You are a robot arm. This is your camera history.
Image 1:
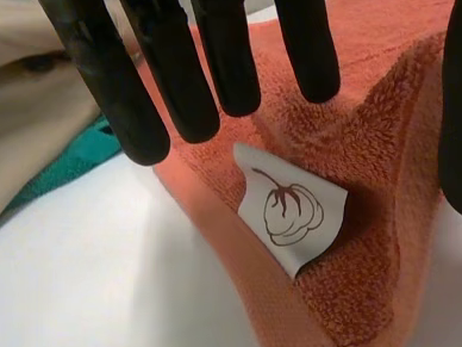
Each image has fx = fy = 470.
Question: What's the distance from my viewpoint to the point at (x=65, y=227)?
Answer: In camera coordinates, the point at (x=65, y=227) has a depth of 247 millimeters.

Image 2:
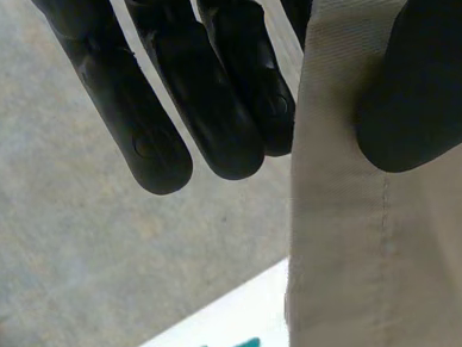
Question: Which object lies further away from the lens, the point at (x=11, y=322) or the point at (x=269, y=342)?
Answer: Of the point at (x=11, y=322) and the point at (x=269, y=342), the one sitting further away is the point at (x=11, y=322).

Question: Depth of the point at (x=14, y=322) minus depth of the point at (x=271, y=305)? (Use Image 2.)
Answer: Relative to the camera, the point at (x=14, y=322) is deeper than the point at (x=271, y=305) by 106 millimeters.

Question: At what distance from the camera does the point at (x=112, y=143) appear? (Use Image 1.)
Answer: The distance from the camera to the point at (x=112, y=143) is 309 millimeters.

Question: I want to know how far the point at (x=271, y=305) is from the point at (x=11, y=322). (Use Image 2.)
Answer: Measured point to point, the point at (x=271, y=305) and the point at (x=11, y=322) are 372 millimeters apart.

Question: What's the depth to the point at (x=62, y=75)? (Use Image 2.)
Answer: From where the picture was taken, the point at (x=62, y=75) is about 656 millimeters away.

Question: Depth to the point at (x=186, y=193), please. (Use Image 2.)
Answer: From the lens, the point at (x=186, y=193) is about 690 millimeters away.

